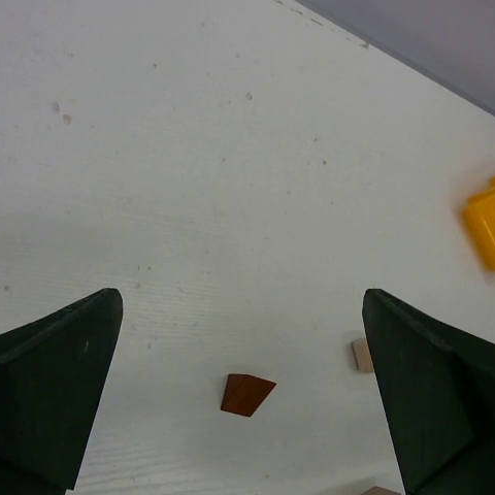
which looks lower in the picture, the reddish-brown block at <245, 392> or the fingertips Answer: the reddish-brown block at <245, 392>
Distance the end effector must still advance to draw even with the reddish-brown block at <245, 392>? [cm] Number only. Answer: 4.9
